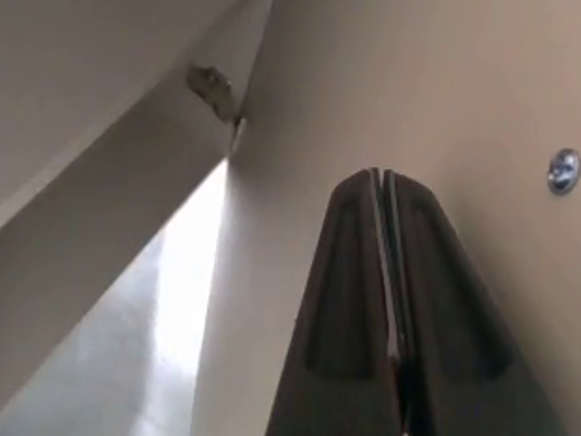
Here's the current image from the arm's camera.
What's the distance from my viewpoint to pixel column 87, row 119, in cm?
About 36.7 centimetres.

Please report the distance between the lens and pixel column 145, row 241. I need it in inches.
About 24.2 inches.

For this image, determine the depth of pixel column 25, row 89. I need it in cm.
About 35.9 centimetres.

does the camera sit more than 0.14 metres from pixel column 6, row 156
Yep.

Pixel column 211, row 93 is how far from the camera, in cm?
About 60.7 centimetres.

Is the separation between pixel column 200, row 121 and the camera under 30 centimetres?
Nope.

